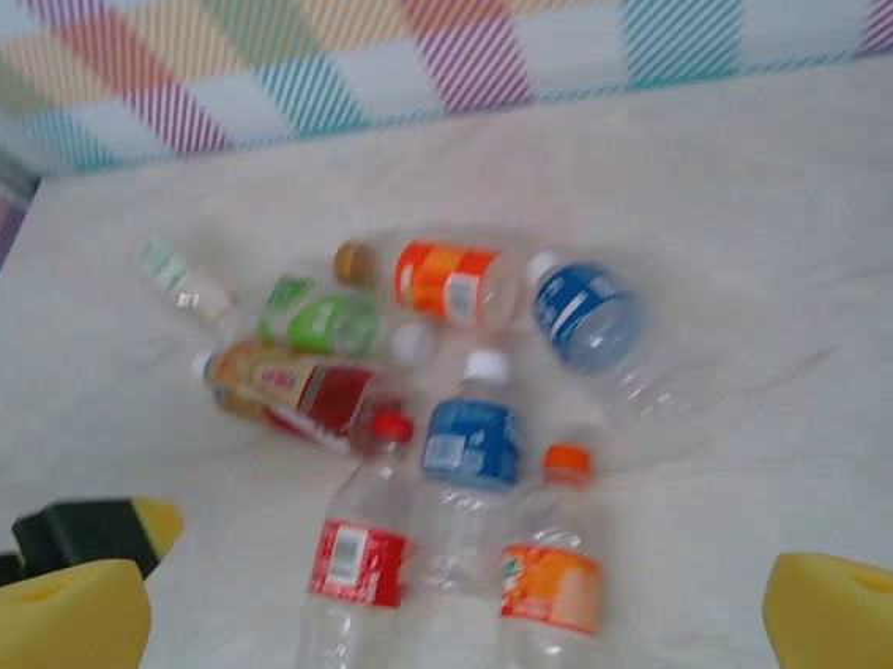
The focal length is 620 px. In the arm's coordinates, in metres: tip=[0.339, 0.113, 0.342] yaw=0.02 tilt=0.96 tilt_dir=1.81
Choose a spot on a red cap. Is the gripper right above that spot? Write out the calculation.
Red cap: at (390, 425)
Spot straight below the gripper: (617, 644)
Error right in the image ~ -0.133 m
Error up in the image ~ 0.140 m
Image right, in the arm's axes = (cos(yaw), sin(yaw)) = (cos(0.02), sin(0.02)) = (1.000, 0.020)
Image up, in the arm's axes = (-sin(yaw), cos(yaw)) = (-0.020, 1.000)
Move = error right * image right + error up * image up = -0.133 * (1.000, 0.020) + 0.140 * (-0.020, 1.000) = (-0.136, 0.137) m
Goal = tip + move = (0.339, 0.113) + (-0.136, 0.137) = (0.203, 0.250) m
Length of the move = sqrt((-0.136)**2 + 0.137**2) = 0.193 m
Lined up (within 0.02 m)? 0.193 >= 0.02, so no
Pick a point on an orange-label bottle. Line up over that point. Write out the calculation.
Orange-label bottle: at (551, 586)
Spot straight below the gripper: (617, 644)
Error right in the image ~ -0.029 m
Error up in the image ~ 0.030 m
Image right, in the arm's axes = (cos(yaw), sin(yaw)) = (cos(0.02), sin(0.02)) = (1.000, 0.020)
Image up, in the arm's axes = (-sin(yaw), cos(yaw)) = (-0.020, 1.000)
Move = error right * image right + error up * image up = -0.029 * (1.000, 0.020) + 0.030 * (-0.020, 1.000) = (-0.030, 0.029) m
Goal = tip + move = (0.339, 0.113) + (-0.030, 0.029) = (0.309, 0.142) m
Length of the move = sqrt((-0.030)**2 + 0.029**2) = 0.042 m
Already lined up (within 0.02 m)? 0.042 >= 0.02, so no
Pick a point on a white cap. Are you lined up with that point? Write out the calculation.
White cap: at (488, 365)
Spot straight below the gripper: (617, 644)
Error right in the image ~ -0.062 m
Error up in the image ~ 0.173 m
Image right, in the arm's axes = (cos(yaw), sin(yaw)) = (cos(0.02), sin(0.02)) = (1.000, 0.020)
Image up, in the arm's axes = (-sin(yaw), cos(yaw)) = (-0.020, 1.000)
Move = error right * image right + error up * image up = -0.062 * (1.000, 0.020) + 0.173 * (-0.020, 1.000) = (-0.065, 0.172) m
Goal = tip + move = (0.339, 0.113) + (-0.065, 0.172) = (0.274, 0.285) m
Length of the move = sqrt((-0.065)**2 + 0.172**2) = 0.184 m
Lined up (within 0.02 m)? 0.184 >= 0.02, so no
